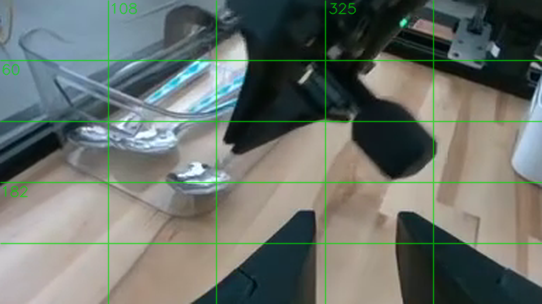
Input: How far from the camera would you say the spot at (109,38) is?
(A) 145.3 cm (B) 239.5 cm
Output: B
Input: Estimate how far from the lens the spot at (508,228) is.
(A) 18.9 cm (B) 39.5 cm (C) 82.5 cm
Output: B
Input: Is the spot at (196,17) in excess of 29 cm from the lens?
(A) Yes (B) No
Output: A
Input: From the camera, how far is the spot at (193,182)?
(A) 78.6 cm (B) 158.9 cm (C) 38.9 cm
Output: C
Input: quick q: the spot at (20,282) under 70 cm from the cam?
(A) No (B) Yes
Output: B
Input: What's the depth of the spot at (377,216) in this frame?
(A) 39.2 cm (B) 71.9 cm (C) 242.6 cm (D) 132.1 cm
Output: A
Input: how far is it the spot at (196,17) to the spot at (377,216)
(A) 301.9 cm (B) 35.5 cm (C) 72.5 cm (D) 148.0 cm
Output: B
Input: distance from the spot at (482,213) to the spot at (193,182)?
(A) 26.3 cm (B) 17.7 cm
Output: A
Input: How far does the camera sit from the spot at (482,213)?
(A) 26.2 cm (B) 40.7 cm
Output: B
